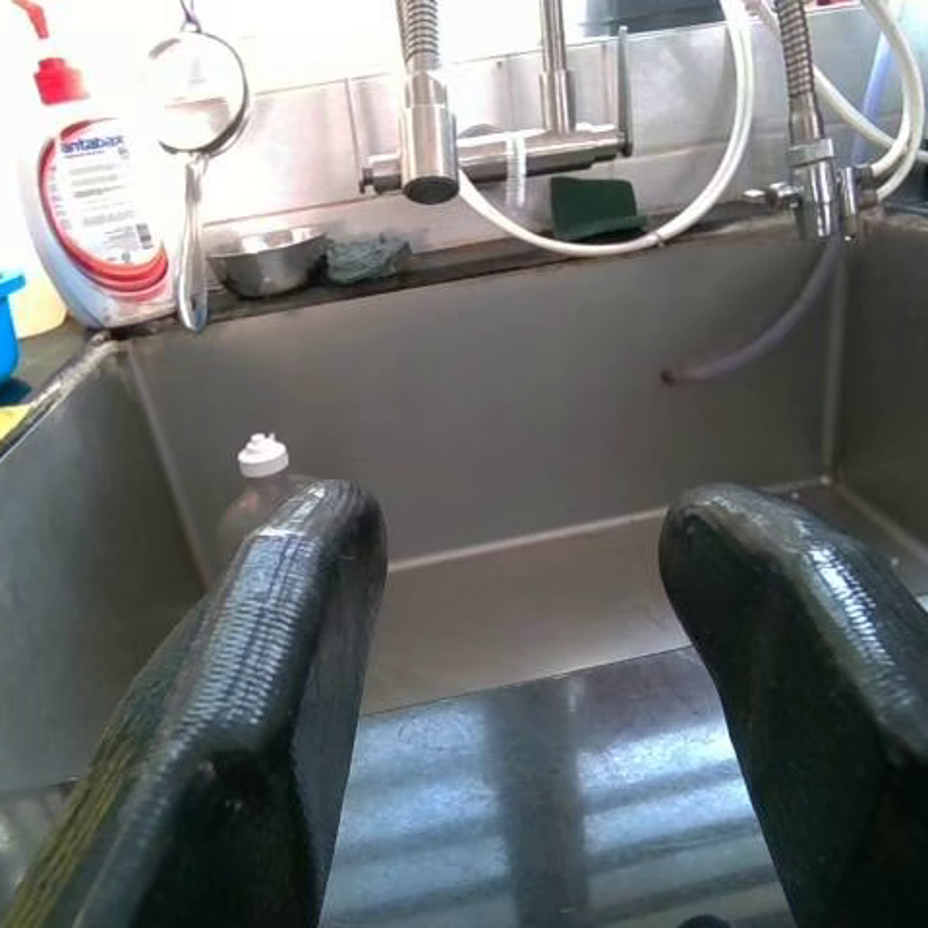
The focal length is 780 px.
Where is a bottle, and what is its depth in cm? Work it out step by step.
Location: (84, 182)
Endpoints: (60, 56), (113, 325)
Span in pixels = sqrt((113 - 60)^2 + (325 - 56)^2) = 274 px
Actual span ≈ 15.9 cm
Distance from the camera = focal length * actual span / span in pixels = 780 * 15.9 / 274 = 45.3 cm
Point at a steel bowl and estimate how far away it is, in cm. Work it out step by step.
Location: (269, 261)
Endpoints: (215, 271), (324, 255)
Span in pixels = sqrt((324 - 215)^2 + (271 - 255)^2) = 110 px
Actual span ≈ 7.1 cm
Distance from the camera = focal length * actual span / span in pixels = 780 * 7.1 / 110 = 50.3 cm
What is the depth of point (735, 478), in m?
0.623
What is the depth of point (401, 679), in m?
0.511
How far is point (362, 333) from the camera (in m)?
0.531
